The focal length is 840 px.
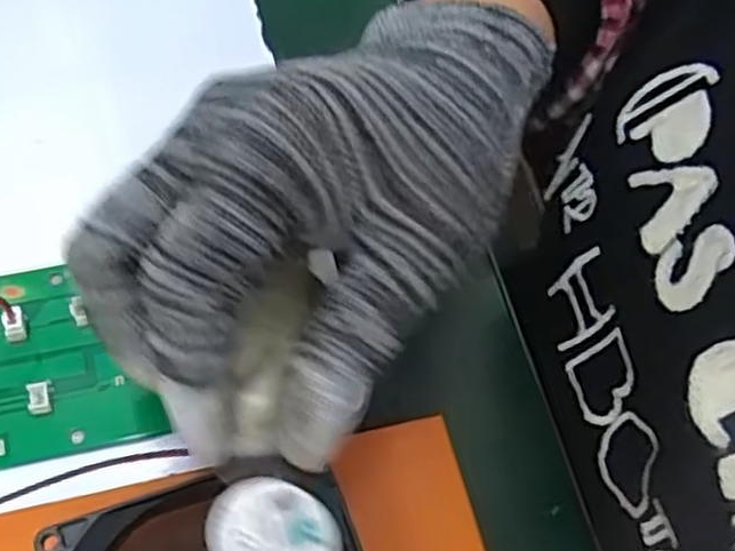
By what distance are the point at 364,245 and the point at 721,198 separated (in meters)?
0.088

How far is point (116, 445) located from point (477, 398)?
0.399 feet

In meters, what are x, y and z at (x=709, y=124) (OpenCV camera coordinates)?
(0.086, -0.038, 0.226)

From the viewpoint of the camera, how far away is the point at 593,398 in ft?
0.802

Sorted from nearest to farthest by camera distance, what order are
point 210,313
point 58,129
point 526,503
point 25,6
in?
point 210,313 < point 526,503 < point 25,6 < point 58,129

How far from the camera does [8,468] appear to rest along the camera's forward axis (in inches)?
9.52

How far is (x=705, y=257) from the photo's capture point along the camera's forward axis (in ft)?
0.699

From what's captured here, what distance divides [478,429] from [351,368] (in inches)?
3.94

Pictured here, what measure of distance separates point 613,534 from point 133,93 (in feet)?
0.884

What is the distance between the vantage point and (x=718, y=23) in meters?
0.236

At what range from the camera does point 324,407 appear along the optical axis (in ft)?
0.651

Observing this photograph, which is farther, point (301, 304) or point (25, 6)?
point (25, 6)

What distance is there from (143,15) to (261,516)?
24.2cm

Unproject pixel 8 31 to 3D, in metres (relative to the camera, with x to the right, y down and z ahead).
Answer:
(-0.149, -0.101, 0.338)

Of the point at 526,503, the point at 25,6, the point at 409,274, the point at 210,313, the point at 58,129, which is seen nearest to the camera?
the point at 210,313

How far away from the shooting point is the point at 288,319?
212 mm

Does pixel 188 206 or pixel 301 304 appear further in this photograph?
pixel 301 304

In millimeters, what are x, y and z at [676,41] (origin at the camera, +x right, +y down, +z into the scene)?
(84, -64, 246)

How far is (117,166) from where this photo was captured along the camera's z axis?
387mm

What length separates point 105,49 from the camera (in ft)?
1.170

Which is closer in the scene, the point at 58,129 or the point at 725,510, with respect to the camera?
the point at 725,510

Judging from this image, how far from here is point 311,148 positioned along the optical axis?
18.5 centimetres

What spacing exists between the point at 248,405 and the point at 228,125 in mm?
70
